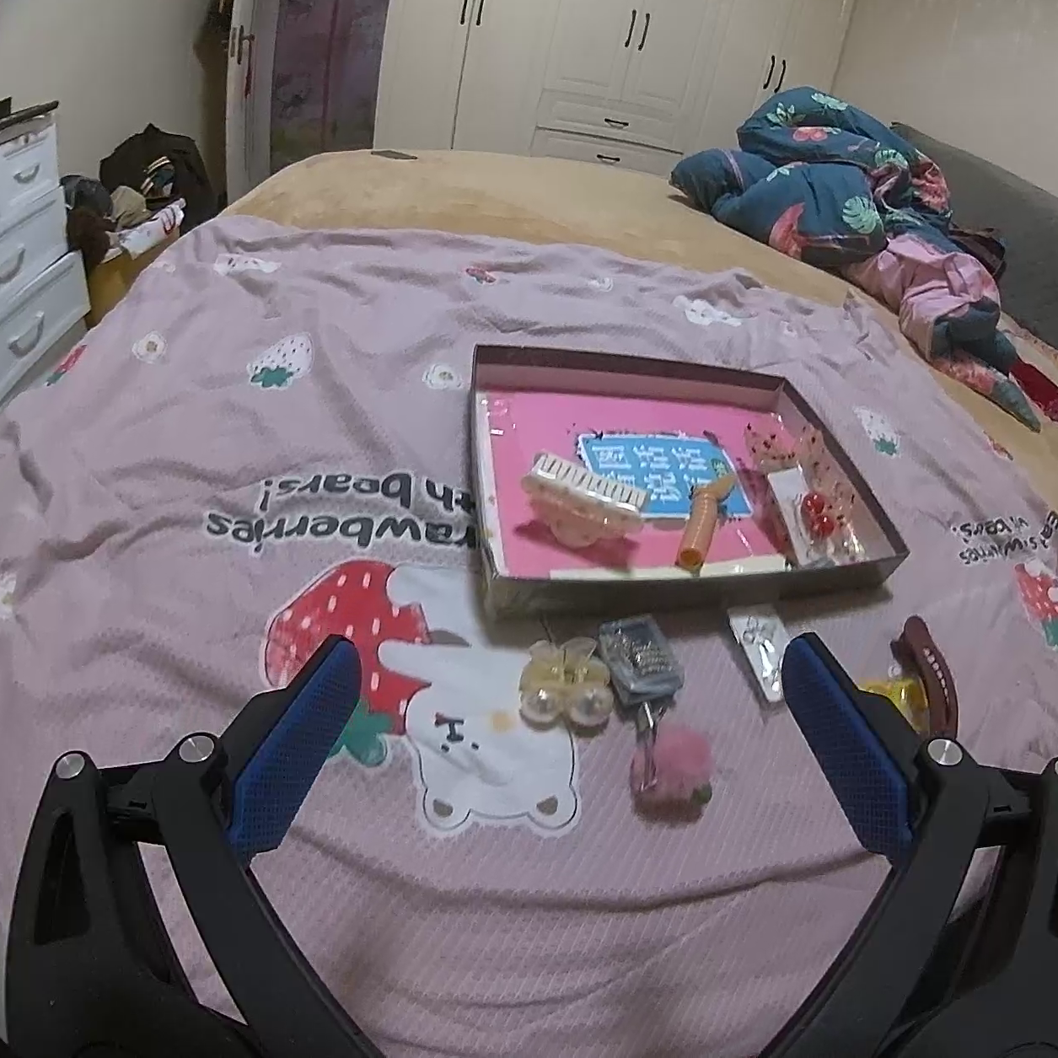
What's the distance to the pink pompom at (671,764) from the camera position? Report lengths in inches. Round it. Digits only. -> 8
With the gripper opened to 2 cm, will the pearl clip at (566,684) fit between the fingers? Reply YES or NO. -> NO
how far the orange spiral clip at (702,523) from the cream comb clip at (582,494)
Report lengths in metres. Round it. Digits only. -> 0.09
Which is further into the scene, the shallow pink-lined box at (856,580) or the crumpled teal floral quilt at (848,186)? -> crumpled teal floral quilt
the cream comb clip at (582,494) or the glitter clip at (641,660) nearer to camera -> glitter clip
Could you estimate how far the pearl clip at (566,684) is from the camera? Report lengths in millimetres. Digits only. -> 230
